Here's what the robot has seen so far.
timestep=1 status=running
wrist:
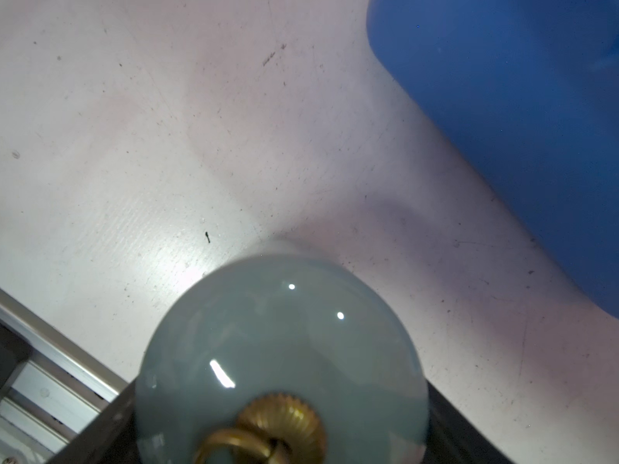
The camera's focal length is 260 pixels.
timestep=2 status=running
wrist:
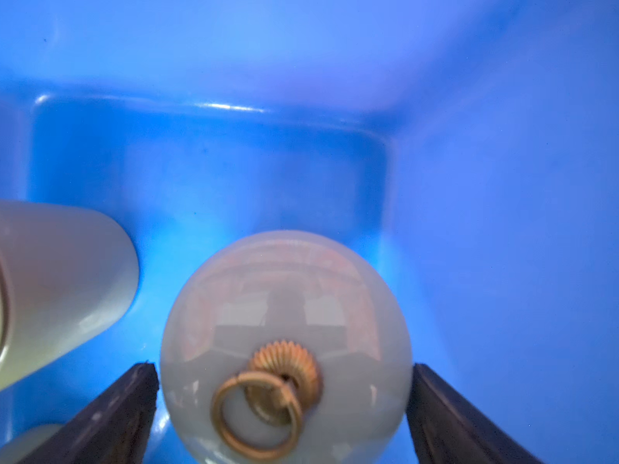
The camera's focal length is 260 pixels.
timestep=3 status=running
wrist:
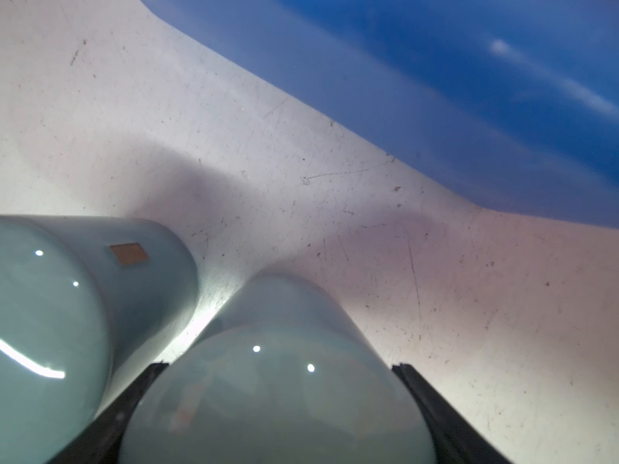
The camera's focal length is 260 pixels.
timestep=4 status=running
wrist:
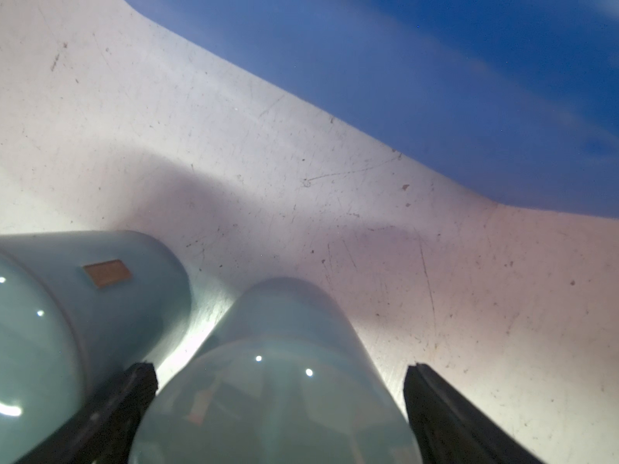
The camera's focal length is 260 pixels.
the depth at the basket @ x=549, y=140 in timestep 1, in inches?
4.5 inches
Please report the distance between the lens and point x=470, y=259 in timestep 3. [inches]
6.6 inches
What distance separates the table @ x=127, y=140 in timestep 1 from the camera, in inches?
6.0 inches
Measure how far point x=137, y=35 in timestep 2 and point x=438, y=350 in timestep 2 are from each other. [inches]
7.8 inches
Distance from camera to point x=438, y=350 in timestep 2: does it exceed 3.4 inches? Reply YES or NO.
YES
